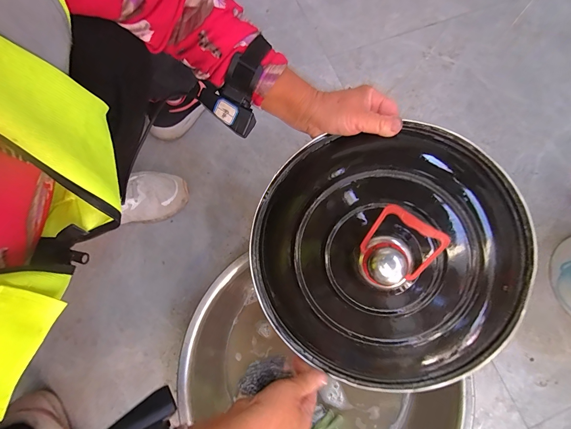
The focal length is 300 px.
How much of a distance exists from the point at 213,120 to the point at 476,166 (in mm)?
483

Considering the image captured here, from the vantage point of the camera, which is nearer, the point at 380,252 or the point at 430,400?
the point at 380,252

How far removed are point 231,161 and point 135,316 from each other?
332 millimetres

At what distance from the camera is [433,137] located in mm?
345

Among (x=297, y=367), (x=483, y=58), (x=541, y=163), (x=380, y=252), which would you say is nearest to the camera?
(x=380, y=252)

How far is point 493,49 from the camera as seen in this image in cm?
70.5

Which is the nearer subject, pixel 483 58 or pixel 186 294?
pixel 186 294

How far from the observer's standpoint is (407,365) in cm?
35.8

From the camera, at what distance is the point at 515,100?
25.55 inches

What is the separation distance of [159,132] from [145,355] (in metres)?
0.409

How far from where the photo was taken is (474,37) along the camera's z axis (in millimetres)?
710

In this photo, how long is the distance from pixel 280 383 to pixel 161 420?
4.80 inches

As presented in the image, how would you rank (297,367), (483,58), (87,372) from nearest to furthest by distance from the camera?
(297,367), (87,372), (483,58)

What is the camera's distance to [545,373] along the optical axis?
51.4cm

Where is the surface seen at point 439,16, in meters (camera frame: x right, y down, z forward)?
(0.370, -0.476, 0.726)

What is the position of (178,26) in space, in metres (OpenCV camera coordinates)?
(-0.107, -0.188, 0.302)

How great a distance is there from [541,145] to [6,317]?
85.3 centimetres

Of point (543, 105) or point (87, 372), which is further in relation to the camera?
point (543, 105)

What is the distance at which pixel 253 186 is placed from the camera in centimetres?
59.4

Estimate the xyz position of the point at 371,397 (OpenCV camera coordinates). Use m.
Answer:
(0.136, 0.288, 0.475)

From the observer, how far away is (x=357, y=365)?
36.9 cm

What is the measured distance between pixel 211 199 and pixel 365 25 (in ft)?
1.763

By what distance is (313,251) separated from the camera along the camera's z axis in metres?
0.461
